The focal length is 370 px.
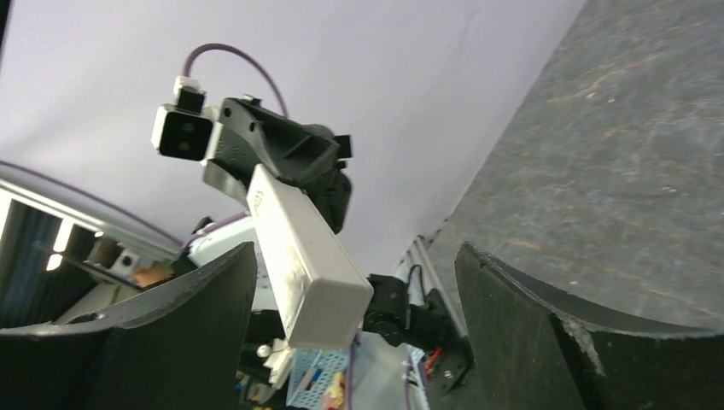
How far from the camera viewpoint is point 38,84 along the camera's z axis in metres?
0.726

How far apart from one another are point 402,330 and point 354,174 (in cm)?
38.4

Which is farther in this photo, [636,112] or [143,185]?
[143,185]

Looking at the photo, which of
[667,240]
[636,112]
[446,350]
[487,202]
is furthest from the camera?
[487,202]

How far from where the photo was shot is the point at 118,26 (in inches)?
27.53

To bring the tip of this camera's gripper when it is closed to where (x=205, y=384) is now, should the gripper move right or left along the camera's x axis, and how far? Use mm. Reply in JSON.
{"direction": "left", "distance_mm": 38}

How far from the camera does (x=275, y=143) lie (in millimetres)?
281

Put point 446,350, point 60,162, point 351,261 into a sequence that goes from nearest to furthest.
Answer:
point 351,261
point 446,350
point 60,162

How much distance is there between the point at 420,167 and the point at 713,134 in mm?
522

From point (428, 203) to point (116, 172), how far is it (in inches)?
27.24

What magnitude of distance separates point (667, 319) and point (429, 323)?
31.6 cm

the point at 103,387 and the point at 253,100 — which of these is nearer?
the point at 103,387

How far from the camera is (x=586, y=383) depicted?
62 mm

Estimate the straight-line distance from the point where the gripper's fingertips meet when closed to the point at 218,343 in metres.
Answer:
0.064

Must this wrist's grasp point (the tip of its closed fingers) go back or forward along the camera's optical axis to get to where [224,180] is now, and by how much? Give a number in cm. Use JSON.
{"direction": "forward", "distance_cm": 15.5}

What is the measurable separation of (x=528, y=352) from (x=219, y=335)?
8.0 centimetres

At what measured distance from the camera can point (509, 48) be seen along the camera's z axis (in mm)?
751

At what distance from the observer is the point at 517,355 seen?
0.087m

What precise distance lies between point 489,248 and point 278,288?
1.645 feet

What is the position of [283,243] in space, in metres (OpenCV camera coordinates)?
(-0.033, 0.016, 0.159)

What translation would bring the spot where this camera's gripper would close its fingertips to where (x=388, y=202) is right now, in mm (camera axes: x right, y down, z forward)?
(66, -27, 701)

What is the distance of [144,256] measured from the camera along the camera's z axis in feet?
2.739

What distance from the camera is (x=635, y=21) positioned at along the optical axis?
0.513 meters

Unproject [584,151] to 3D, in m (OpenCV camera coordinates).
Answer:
(0.301, -0.073, 0.491)

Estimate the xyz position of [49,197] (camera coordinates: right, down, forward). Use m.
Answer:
(-0.669, -0.018, 0.786)

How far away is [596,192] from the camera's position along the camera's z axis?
0.439 m

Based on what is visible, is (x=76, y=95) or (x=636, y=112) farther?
(x=76, y=95)
